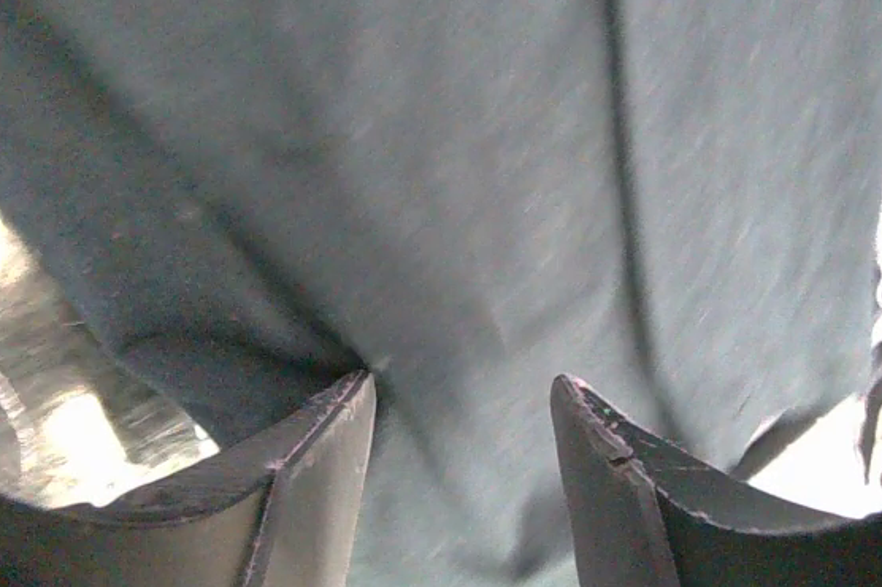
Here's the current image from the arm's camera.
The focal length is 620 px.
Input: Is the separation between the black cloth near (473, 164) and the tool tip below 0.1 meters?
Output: Yes.
